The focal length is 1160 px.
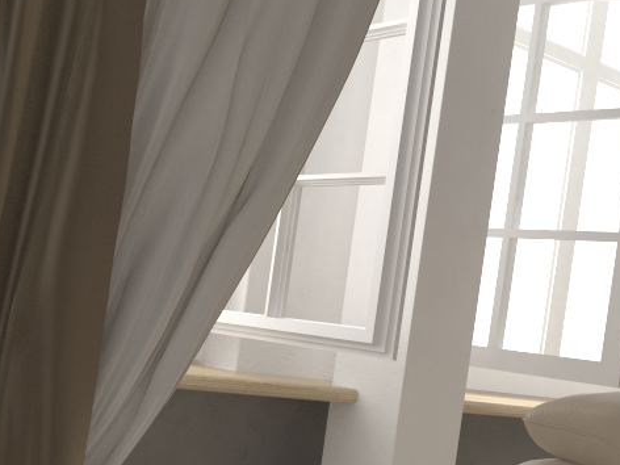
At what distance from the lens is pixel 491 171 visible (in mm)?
2527

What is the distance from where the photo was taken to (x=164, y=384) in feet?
4.93

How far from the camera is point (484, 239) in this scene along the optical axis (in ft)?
8.26

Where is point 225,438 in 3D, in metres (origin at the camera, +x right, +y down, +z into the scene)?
(-0.19, 0.45, 2.52)

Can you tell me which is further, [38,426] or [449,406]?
[449,406]

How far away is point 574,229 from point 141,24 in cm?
238

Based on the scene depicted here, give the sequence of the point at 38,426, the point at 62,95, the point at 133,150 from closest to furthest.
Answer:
1. the point at 38,426
2. the point at 62,95
3. the point at 133,150

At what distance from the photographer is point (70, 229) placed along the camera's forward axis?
134cm

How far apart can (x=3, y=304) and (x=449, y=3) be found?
1.35 m

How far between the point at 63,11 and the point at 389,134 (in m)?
1.18

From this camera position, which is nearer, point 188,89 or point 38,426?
point 38,426

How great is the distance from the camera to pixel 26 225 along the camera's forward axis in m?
1.40

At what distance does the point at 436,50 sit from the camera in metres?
2.07

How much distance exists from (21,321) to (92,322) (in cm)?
8

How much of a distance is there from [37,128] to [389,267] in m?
0.82

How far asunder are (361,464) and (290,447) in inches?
11.3

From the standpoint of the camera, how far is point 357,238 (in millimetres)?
2521

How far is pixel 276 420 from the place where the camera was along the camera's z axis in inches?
103

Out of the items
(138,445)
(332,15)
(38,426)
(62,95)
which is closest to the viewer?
(38,426)

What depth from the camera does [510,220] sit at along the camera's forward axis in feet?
9.10

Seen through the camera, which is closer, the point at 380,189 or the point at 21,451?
the point at 21,451

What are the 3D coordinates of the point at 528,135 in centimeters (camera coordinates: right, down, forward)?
(51, -22, 281)

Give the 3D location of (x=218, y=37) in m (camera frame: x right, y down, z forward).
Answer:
(-0.13, -0.27, 1.62)
